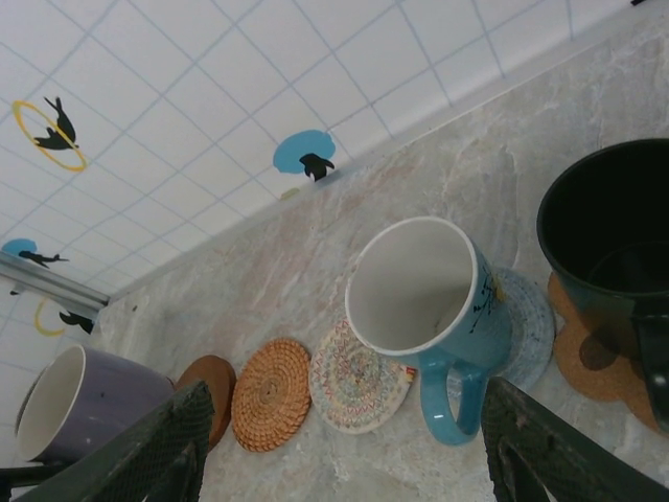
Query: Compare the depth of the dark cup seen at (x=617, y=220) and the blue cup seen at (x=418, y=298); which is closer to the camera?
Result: dark cup
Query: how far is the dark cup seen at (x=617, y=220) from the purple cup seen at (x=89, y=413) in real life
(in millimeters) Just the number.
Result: 375
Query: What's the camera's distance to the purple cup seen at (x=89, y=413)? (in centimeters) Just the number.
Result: 29.7
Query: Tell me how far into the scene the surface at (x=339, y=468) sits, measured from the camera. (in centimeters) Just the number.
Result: 31.8
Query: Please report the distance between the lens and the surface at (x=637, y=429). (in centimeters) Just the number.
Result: 22.1
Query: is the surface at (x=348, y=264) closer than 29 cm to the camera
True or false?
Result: false
